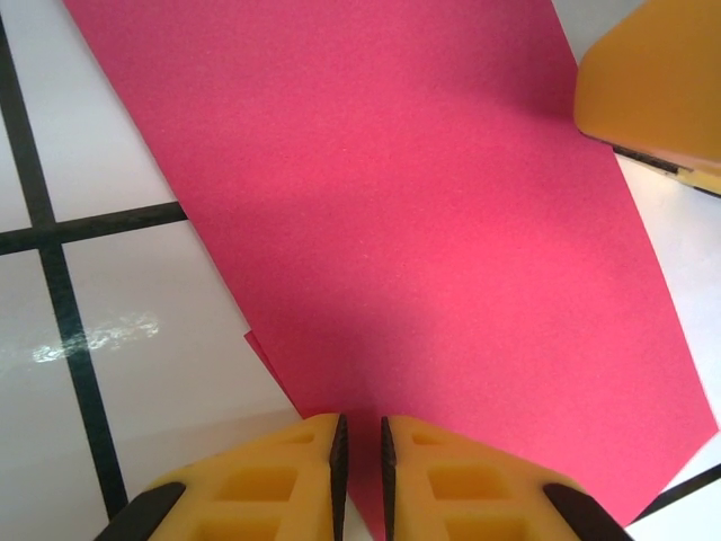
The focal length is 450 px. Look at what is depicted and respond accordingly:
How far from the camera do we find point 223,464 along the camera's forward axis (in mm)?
70

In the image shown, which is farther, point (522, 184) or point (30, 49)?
point (522, 184)

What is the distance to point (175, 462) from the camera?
86 millimetres

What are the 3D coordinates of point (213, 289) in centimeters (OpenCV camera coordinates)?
(-2.9, 0.3, 8.9)

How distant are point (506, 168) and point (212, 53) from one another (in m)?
0.071

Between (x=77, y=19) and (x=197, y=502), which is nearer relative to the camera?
(x=197, y=502)

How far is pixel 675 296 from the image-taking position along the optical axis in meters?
0.124

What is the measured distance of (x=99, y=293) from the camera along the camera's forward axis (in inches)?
3.28

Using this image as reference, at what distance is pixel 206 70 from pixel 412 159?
0.155 ft

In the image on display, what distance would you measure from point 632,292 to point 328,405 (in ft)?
0.284

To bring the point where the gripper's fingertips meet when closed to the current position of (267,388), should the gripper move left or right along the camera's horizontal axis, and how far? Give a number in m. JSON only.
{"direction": "left", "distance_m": 0.020}

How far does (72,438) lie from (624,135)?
11.1cm

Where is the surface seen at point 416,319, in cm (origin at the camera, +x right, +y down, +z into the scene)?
(1.3, 1.0, 10.1)

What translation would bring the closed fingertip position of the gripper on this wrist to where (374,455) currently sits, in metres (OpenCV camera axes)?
(0.002, 0.006, 0.004)

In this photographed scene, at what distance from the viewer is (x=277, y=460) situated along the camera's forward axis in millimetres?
72

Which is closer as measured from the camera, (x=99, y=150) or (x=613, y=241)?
(x=99, y=150)

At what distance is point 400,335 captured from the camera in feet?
0.328

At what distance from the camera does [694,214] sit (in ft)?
0.415

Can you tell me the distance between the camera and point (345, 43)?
0.320 ft

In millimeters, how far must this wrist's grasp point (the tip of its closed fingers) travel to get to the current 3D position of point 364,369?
14

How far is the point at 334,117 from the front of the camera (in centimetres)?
9.7

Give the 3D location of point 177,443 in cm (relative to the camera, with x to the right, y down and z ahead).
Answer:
(-3.5, 3.3, 8.6)

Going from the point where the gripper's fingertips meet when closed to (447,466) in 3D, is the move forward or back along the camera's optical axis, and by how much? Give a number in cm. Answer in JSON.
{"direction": "back", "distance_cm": 2.3}

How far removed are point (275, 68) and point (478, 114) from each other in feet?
0.158

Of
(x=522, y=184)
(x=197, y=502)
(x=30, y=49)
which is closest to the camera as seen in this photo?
(x=197, y=502)

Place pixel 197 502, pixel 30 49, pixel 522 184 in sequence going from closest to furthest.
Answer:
pixel 197 502 → pixel 30 49 → pixel 522 184

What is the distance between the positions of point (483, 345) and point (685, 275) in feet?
0.222
